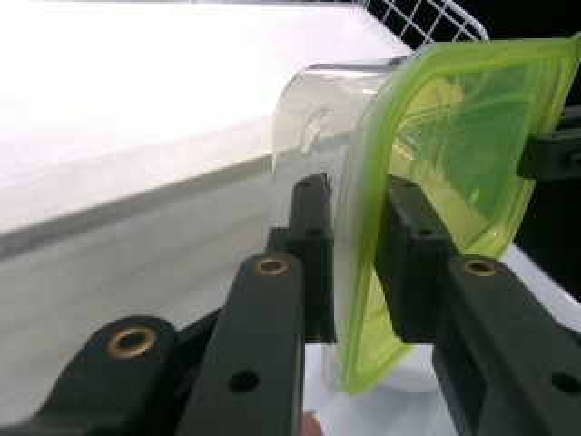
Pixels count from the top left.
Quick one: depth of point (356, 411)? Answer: about 0.348 m
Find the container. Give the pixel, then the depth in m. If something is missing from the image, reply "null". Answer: (451, 137), 0.174 m
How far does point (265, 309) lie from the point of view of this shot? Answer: about 0.065 m
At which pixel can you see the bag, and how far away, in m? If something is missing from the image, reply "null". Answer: null
